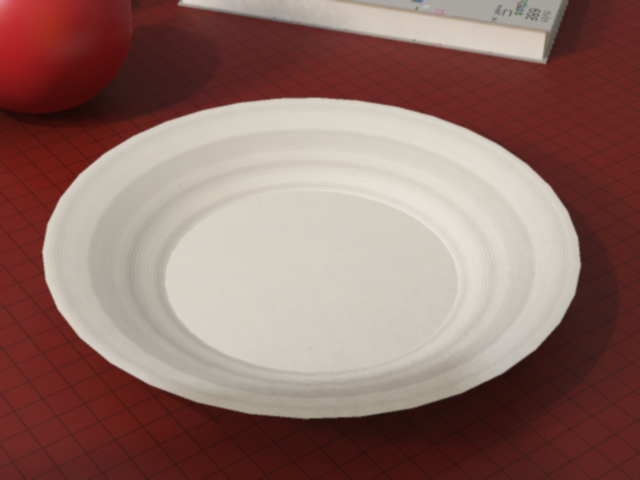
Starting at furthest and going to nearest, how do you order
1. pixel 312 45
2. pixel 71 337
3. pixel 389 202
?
pixel 312 45, pixel 389 202, pixel 71 337

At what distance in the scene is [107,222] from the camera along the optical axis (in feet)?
1.366

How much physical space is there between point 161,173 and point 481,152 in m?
0.114

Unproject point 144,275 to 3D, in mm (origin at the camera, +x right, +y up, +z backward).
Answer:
(-57, -12, -406)

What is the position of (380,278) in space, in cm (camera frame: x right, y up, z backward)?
(2.0, -1.3, -41.1)

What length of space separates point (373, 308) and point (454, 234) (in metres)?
0.048

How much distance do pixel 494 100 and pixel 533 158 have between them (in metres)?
0.045

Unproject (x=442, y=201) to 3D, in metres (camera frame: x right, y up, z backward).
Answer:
(0.043, 0.014, -0.440)

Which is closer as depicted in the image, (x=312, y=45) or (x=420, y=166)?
(x=420, y=166)

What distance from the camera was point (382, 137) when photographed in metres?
0.460

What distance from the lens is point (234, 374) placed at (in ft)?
1.196

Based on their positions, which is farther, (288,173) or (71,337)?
(288,173)

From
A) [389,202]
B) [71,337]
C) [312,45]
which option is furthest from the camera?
[312,45]

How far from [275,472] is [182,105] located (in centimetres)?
20.4

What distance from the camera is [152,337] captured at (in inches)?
14.75

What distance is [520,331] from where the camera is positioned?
0.369 meters

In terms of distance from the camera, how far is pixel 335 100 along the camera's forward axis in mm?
470

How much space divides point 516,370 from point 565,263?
38 mm

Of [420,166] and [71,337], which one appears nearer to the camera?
[71,337]

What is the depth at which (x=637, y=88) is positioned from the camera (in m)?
0.525

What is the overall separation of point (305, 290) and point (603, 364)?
0.097m

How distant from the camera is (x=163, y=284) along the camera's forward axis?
1.334 ft

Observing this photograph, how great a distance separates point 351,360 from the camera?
14.91 inches
